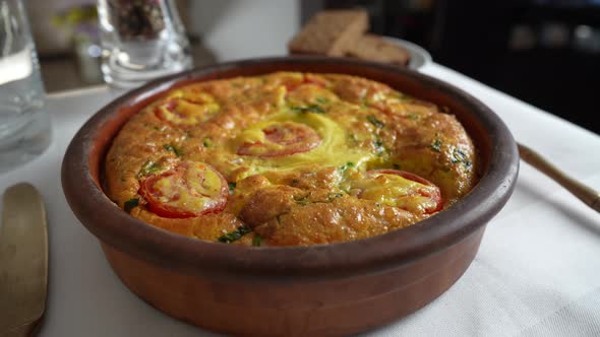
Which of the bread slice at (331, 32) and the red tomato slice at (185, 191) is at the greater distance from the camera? the bread slice
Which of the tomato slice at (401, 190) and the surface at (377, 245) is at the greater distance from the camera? the tomato slice at (401, 190)
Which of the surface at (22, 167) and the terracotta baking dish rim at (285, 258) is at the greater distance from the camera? the surface at (22, 167)
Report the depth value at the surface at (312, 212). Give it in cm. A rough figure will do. around 28 cm
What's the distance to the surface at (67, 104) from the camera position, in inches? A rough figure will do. around 17 in
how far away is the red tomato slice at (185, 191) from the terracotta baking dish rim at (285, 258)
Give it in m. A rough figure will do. around 0.06 m
